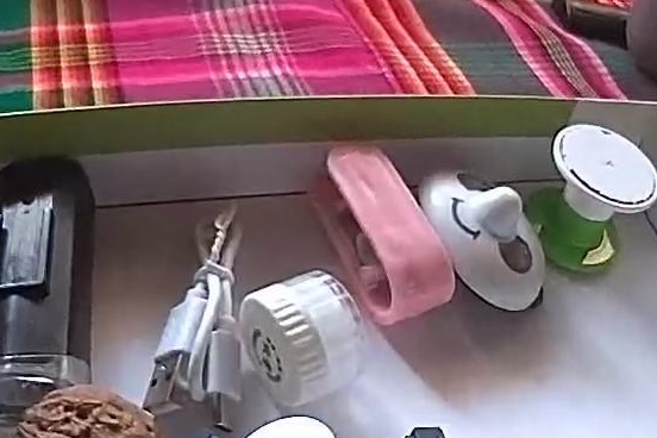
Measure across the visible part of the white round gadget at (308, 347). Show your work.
True span ≈ 2.6 cm
Endpoints: (281, 282), (328, 393)
Span in pixels = √((328 - 281)² + (393 - 282)²) = 121 px
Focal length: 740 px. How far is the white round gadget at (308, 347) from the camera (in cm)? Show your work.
Depth = focal length × true span / span in pixels = 740 × 2.6 / 121 = 15.9 cm
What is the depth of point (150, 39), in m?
0.259
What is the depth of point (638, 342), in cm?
19.9
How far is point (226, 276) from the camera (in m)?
0.175
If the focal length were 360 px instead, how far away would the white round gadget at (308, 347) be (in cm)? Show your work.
Depth = focal length × true span / span in pixels = 360 × 2.6 / 121 = 7.7 cm
